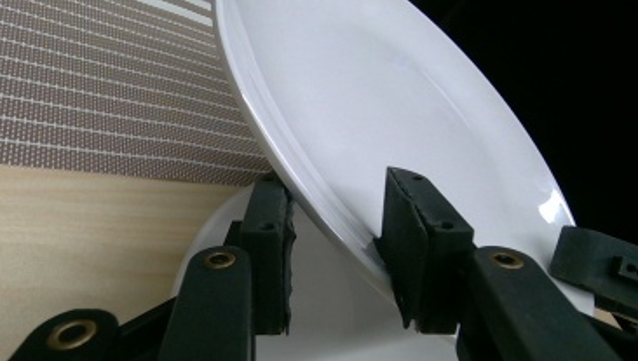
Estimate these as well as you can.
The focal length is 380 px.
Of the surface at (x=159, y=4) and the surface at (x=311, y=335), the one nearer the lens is the surface at (x=311, y=335).
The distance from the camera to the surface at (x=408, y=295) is 82 millimeters.
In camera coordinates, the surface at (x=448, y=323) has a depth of 79 millimeters.
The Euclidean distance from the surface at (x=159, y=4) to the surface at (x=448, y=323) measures 292 millimeters.
